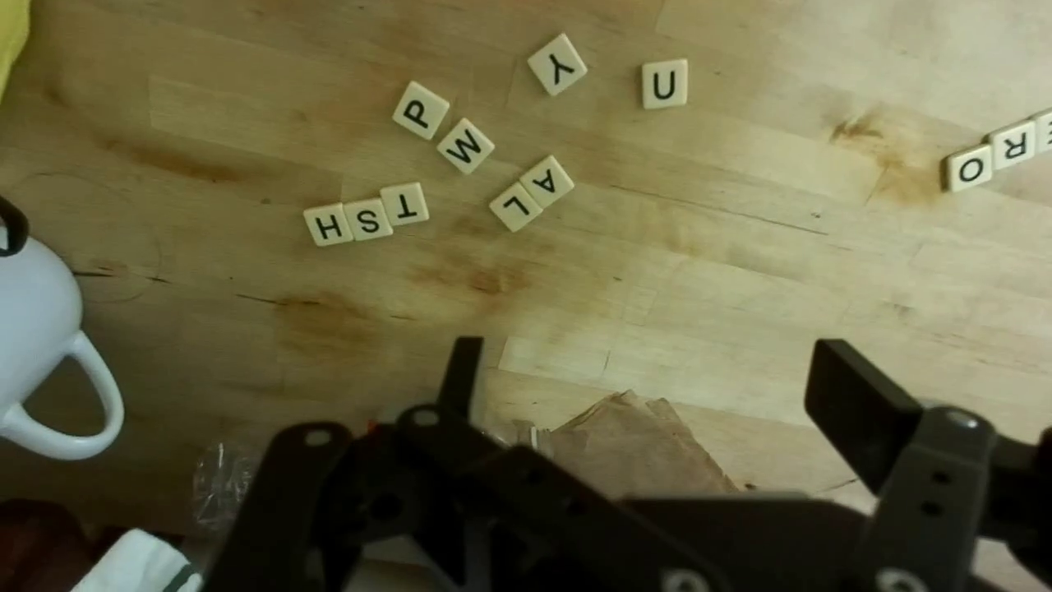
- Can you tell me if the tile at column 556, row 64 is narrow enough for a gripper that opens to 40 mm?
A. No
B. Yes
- B. Yes
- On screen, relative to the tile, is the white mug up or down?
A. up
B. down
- B. down
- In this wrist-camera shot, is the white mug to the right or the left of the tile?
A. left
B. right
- A. left
